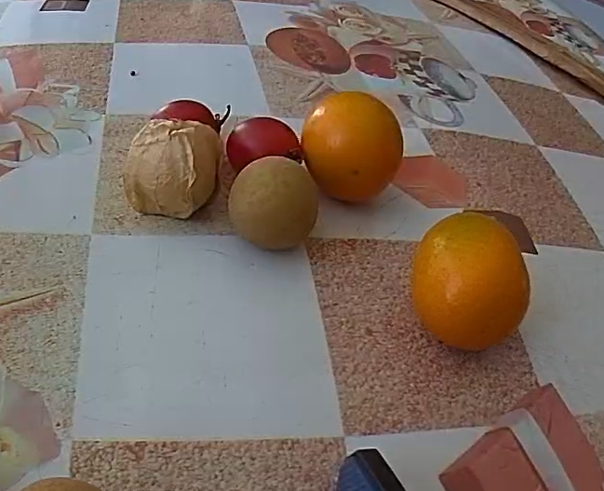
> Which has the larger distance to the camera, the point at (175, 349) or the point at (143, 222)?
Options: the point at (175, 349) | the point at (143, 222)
the point at (143, 222)
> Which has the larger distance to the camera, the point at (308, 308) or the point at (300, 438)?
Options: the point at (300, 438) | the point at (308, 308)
the point at (308, 308)
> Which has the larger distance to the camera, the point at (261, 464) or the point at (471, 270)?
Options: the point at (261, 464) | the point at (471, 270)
the point at (471, 270)
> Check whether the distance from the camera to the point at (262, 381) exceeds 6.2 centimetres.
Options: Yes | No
Yes
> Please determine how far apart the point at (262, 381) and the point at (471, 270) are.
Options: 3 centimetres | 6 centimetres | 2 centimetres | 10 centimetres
6 centimetres
